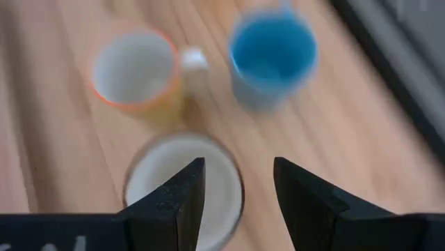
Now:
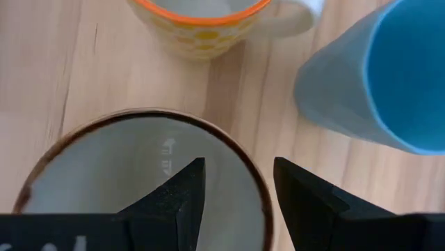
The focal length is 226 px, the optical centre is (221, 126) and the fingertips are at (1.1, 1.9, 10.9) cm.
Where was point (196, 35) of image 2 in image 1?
[160, 110]
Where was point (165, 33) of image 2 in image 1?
[145, 117]
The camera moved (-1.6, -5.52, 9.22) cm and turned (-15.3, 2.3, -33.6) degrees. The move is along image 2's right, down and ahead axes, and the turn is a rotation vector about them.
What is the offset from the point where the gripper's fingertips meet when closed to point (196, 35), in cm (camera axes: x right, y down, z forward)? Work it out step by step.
In image 1: (160, 110)
Lens distortion: small, but the parallax is too slight for a reliable depth
Depth ~ 10.4 cm
Right of the camera = (x - centre x) * depth / focal length = (196 - 221) * 10.4 / 226 = -1.2 cm
Down from the camera = (y - centre y) * depth / focal length = (35 - 126) * 10.4 / 226 = -4.2 cm
From the fingertips = (right, down, depth) - fingertips = (-1.2, -4.2, 10.4) - (1.1, 1.9, 10.9) = (-2.3, -6.1, -0.5) cm
If I closed now, would that point be between the fingertips? no
